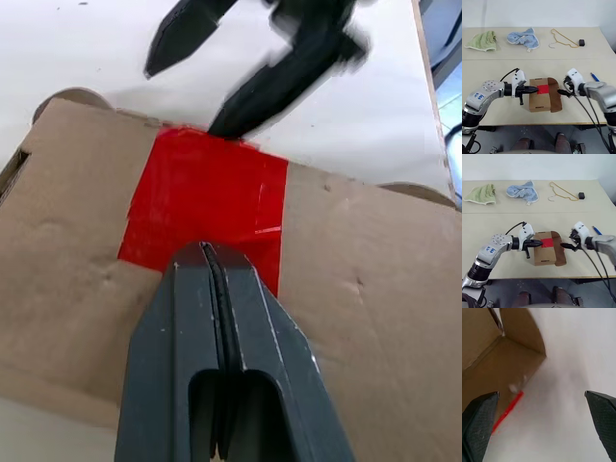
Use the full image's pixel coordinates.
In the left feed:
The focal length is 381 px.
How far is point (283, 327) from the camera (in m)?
0.064
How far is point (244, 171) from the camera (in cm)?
12.2
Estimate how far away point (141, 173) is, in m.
0.117
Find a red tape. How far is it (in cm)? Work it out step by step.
Position in the image: (207, 194)
Edge pixels: (134, 191), (282, 221)
Apparent size = sqrt((282 - 134)^2 + (221 - 191)^2) = 151 px
Physical size: about 4.5 cm
Depth = focal length * physical size / apparent size = 381 * 4.5 / 151 = 11.4 cm
